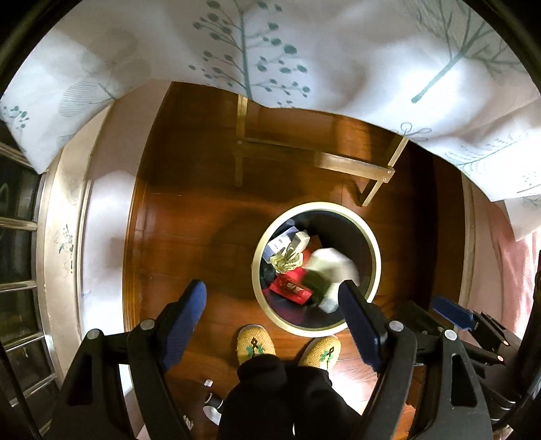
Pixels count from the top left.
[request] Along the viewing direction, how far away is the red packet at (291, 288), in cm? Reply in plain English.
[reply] The camera is separated from the red packet at (291, 288) by 47.1 cm.
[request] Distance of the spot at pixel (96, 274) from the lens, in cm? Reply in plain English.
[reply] From the viewpoint of this photo, the spot at pixel (96, 274) is 33.4 cm away.
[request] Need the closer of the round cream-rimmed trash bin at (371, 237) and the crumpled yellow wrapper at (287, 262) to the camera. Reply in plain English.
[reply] Between the round cream-rimmed trash bin at (371, 237) and the crumpled yellow wrapper at (287, 262), the one closer to the camera is the round cream-rimmed trash bin.
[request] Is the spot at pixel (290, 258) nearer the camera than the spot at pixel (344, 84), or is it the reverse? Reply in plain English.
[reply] In the depth comparison of the spot at pixel (290, 258) and the spot at pixel (344, 84), the closer one is the spot at pixel (344, 84).
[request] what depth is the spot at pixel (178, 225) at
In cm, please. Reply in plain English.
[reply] In this image, the depth of the spot at pixel (178, 225) is roughly 55.7 cm.
